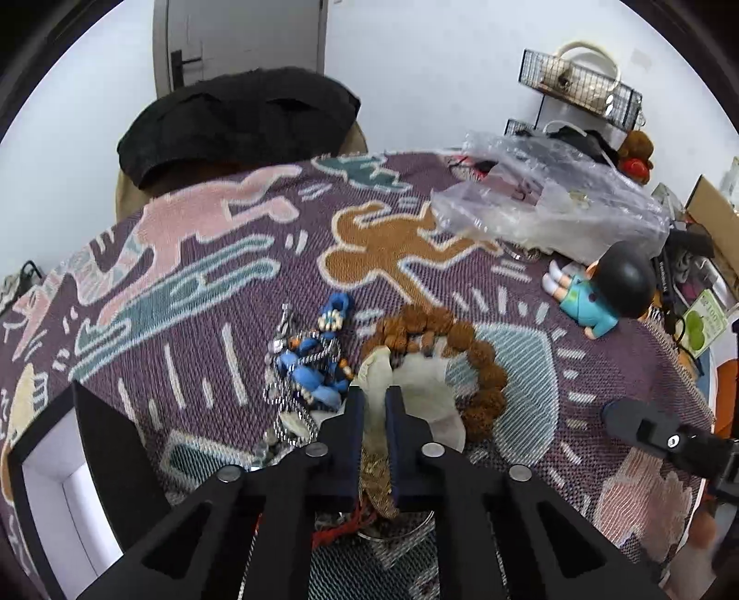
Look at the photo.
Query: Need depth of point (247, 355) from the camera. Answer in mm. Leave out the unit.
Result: 170
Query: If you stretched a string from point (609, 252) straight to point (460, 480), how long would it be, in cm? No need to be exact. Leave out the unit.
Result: 22
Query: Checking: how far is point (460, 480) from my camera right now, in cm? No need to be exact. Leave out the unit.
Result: 6
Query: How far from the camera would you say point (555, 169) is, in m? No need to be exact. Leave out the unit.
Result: 0.26
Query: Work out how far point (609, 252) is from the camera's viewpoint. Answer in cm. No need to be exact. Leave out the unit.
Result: 16
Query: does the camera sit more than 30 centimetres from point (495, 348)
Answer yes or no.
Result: no
